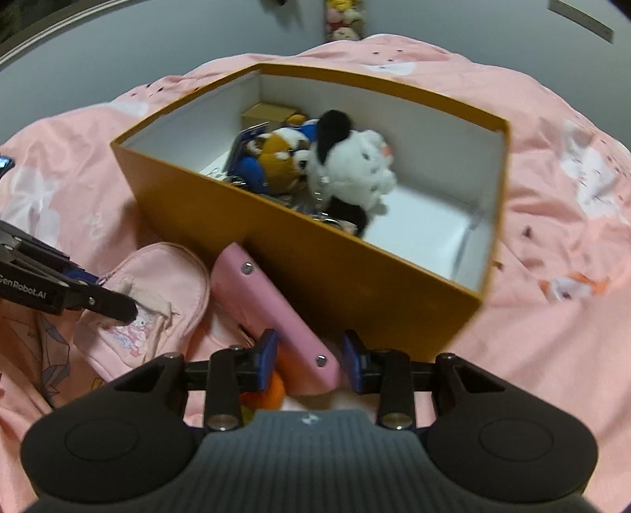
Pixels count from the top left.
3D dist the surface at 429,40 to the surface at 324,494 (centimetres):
212.1
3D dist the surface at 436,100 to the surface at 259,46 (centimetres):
167.0
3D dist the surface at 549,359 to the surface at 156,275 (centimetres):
27.4
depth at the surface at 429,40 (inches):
56.0
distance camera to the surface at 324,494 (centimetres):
3.6
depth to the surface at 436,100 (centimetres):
23.6
